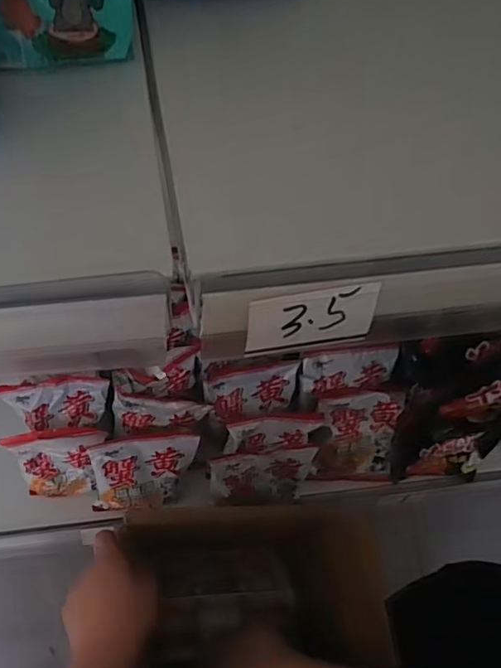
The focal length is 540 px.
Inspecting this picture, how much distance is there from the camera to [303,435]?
2.326 feet

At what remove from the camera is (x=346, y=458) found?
749 millimetres

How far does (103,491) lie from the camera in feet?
2.150

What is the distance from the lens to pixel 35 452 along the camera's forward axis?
607 mm

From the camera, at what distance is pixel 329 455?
0.745 metres

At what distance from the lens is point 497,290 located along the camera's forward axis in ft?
2.415

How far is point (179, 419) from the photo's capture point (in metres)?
0.671

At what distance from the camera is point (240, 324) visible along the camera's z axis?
0.309 m

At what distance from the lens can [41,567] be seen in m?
0.870
